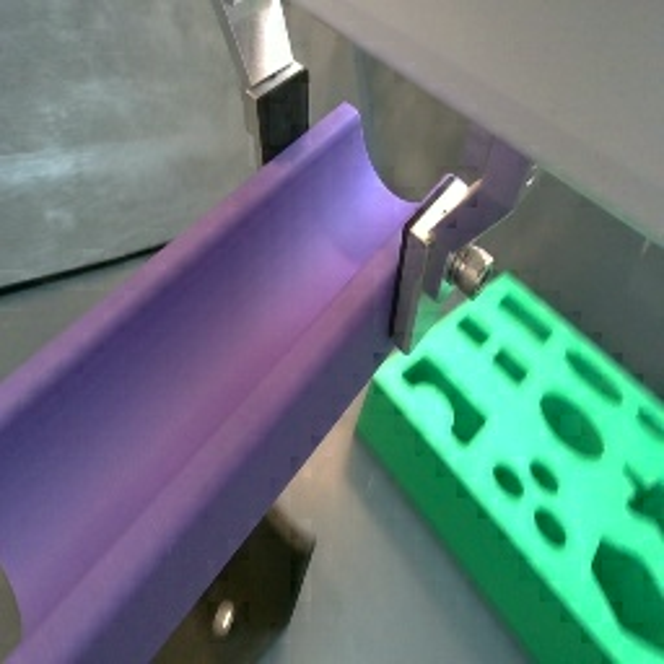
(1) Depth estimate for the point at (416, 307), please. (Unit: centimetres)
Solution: about 12.3 cm
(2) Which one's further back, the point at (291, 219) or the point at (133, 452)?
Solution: the point at (291, 219)
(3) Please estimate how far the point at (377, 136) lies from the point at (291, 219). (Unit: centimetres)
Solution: about 52.5 cm
